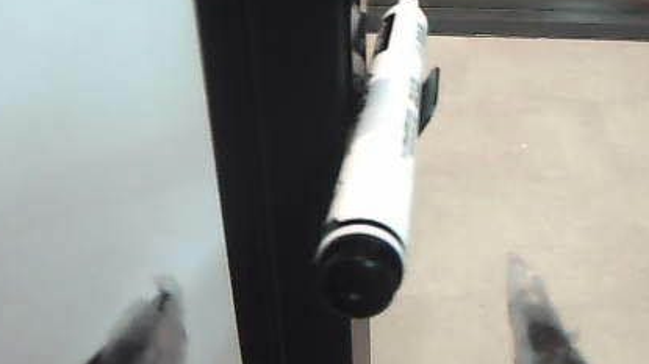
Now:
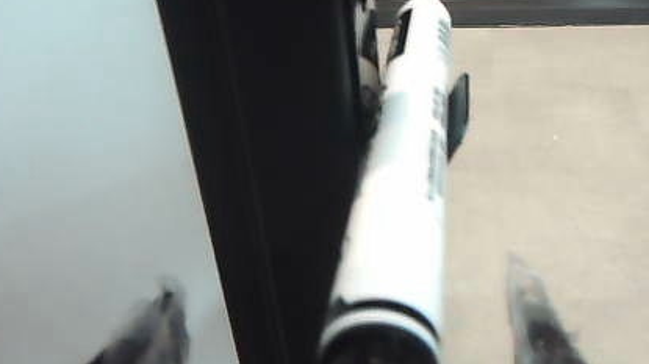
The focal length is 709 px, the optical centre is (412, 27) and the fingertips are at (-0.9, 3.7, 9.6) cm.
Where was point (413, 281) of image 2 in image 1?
[389, 210]
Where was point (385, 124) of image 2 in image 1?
[370, 102]
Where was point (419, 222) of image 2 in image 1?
[395, 171]
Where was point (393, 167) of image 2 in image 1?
[376, 134]
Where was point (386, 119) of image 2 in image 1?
[372, 99]
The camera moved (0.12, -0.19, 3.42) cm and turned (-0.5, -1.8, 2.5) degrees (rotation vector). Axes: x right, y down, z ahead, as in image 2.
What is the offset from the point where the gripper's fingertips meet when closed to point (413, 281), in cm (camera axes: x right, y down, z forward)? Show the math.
Match in image 1: (389, 210)
Lens distortion: small
Corrected for the turn = (389, 210) rotated by (0.5, 1.8, -2.5) degrees = (419, 204)
Disparity in y = 204 - 281 = -77 px
Pixels from centre = 204 - 27 = 177 px
Depth = (focal length * move down - pixels from centre * move ahead) / disparity = (709 * (-0.19) - 177 * 3.42) / (-77) = (-134.71 - 605.34) / (-77) = -740.05 / (-77) = 9.6 cm
Right of the camera = (x - centre x) * depth / focal length = (413 - 412) * 9.6 / 709 = 0.0 cm
Down from the camera = (y - centre y) * depth / focal length = (281 - 27) * 9.6 / 709 = 3.4 cm
Offset = (right, down, depth) - fingertips = (0.0, 3.4, 9.6) - (-0.9, 3.7, 9.6) = (0.9, -0.3, 0.0) cm
Between the fingers? yes
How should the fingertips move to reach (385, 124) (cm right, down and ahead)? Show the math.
Match in image 1: (370, 102)
Lens distortion: small
Corrected for the turn = (370, 102) rotated by (0.5, 1.8, -2.5) degrees = (396, 97)
Disparity in y = 97 - 124 = -27 px
Pixels from centre = 97 - 27 = 70 px
Depth = (focal length * move down - pixels from centre * move ahead) / disparity = (709 * (-0.19) - 70 * 3.42) / (-27) = (-134.71 - 239.4) / (-27) = -374.11 / (-27) = 13.9 cm
Right of the camera = (x - centre x) * depth / focal length = (385 - 412) * 13.9 / 709 = -0.5 cm
Down from the camera = (y - centre y) * depth / focal length = (124 - 27) * 13.9 / 709 = 1.9 cm
Offset = (right, down, depth) - fingertips = (-0.5, 1.9, 13.9) - (-0.9, 3.7, 9.6) = (0.4, -1.8, 4.3) cm
Between the fingers? no
